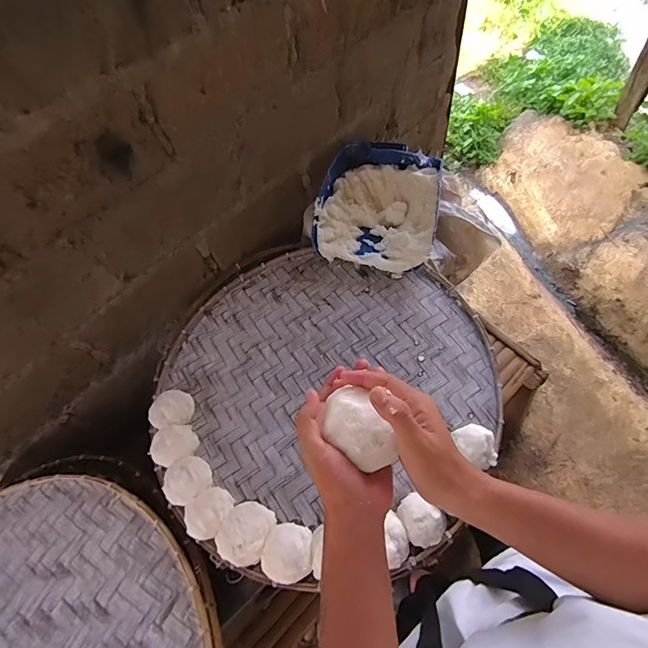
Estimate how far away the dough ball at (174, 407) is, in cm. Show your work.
Opposite edges: (148, 410), (195, 409)
Physical span ≈ 9.8 cm
Apparent span = √((195 − 148)² + (410 − 409)²) = 47 px
Focal length ≈ 400 px
Distance from the camera = focal length × physical span / apparent span = 400 × 9.8 / 47 = 83.4 cm
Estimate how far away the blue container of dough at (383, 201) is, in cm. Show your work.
Opposite edges: (390, 142), (390, 274)
Physical span ≈ 33.5 cm
Apparent span = 274 − 142 = 132 px
Distance from the camera = focal length × physical span / apparent span = 400 × 33.5 / 132 = 101.5 cm
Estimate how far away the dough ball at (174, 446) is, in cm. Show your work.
Opposite edges: (150, 455), (195, 433)
Physical span ≈ 10.1 cm
Apparent span = √((195 − 150)² + (455 − 433)²) = 50 px
Distance from the camera = focal length × physical span / apparent span = 400 × 10.1 / 50 = 80.8 cm
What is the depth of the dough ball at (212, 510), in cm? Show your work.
Opposite edges: (221, 488), (191, 537)
Physical span ≈ 10.3 cm
Apparent span = √((221 − 191)² + (537 − 488)²) = 57 px
Distance from the camera = focal length × physical span / apparent span = 400 × 10.3 / 57 = 72.3 cm
